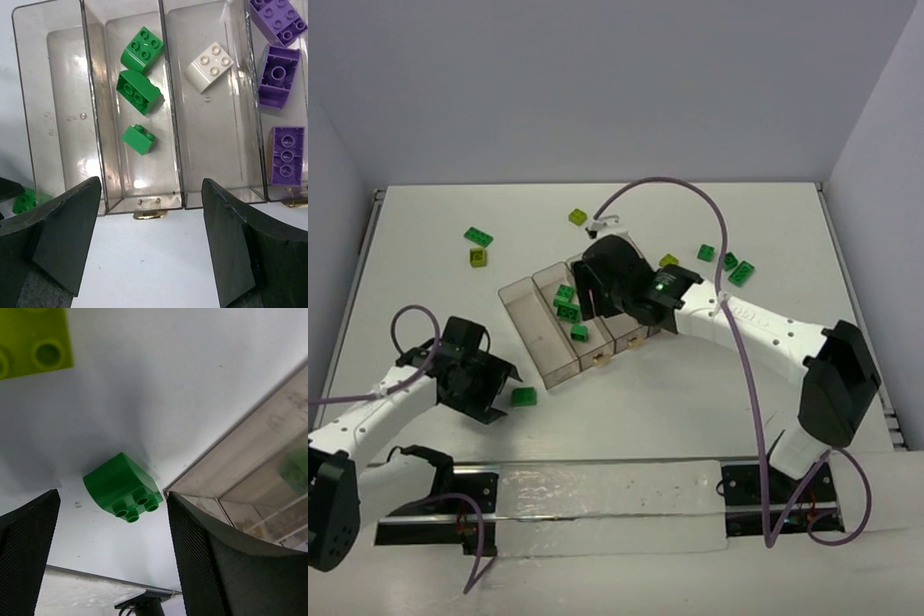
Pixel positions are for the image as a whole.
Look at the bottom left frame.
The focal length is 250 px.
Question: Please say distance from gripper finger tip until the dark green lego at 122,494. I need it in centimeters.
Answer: The distance from the fingertips to the dark green lego at 122,494 is 0.7 centimeters.

